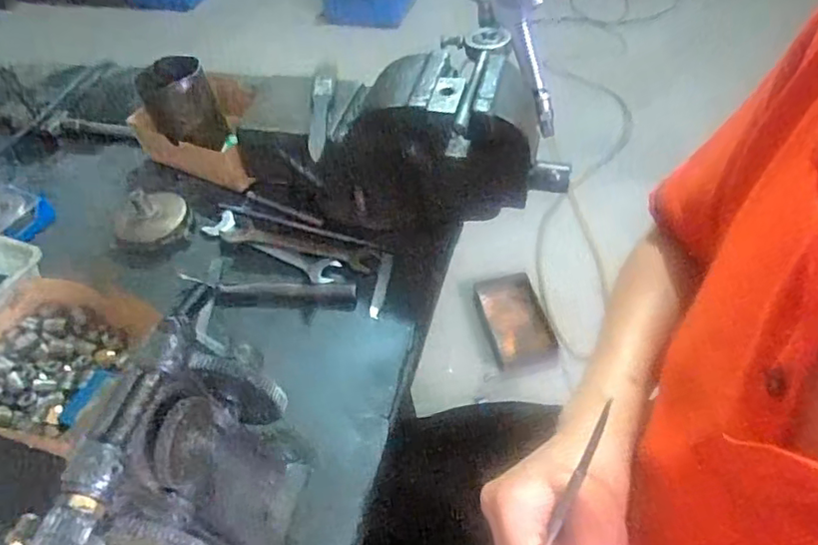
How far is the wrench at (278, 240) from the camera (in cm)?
61.0
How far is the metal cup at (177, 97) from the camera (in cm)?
70.1
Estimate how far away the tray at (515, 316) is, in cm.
129.3
